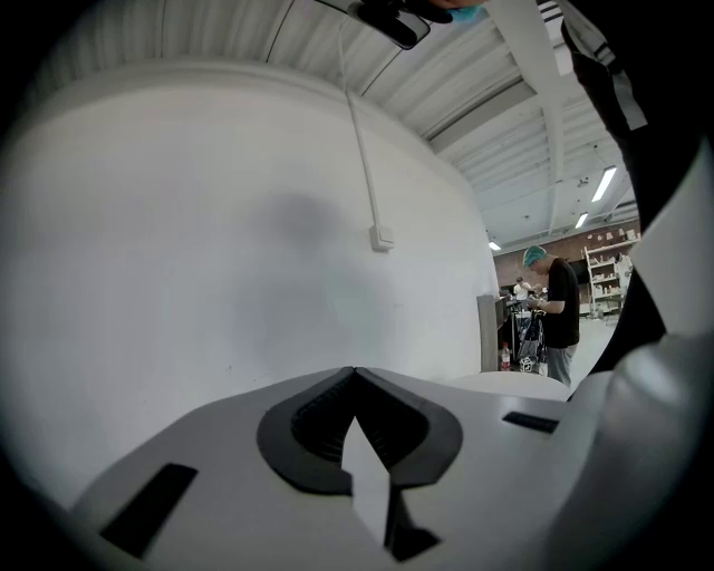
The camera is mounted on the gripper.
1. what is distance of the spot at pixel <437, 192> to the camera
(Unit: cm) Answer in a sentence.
The estimated depth of the spot at pixel <437, 192> from the camera is 108 cm.
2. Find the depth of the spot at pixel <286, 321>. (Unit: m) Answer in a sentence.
The camera is separated from the spot at pixel <286, 321> by 0.41 m.
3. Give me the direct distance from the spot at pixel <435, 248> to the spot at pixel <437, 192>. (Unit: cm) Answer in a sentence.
The distance of the spot at pixel <435, 248> from the spot at pixel <437, 192> is about 55 cm.
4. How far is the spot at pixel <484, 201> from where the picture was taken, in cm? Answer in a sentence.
From the lens, the spot at pixel <484, 201> is about 231 cm away.
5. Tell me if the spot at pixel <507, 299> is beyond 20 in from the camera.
Yes
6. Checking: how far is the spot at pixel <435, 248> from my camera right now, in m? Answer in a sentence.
From the lens, the spot at pixel <435, 248> is about 0.88 m away.
